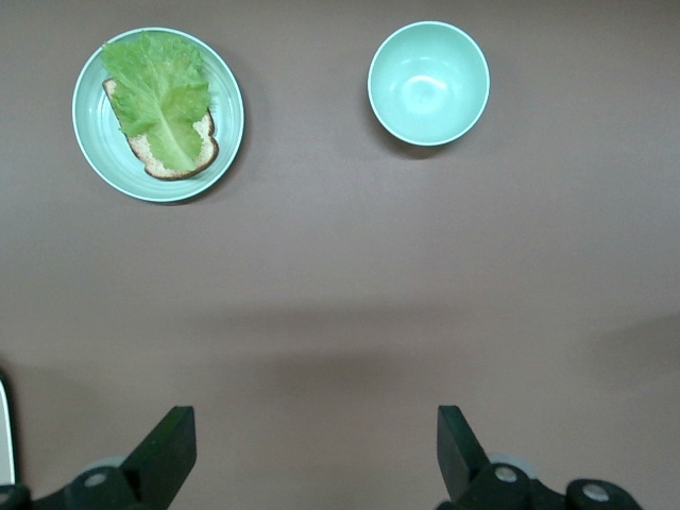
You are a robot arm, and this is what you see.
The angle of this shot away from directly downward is 5 degrees.
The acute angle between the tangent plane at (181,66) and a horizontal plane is 11 degrees.
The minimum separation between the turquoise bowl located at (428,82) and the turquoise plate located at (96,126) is 14.9 centimeters.
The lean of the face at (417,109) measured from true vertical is 88 degrees.
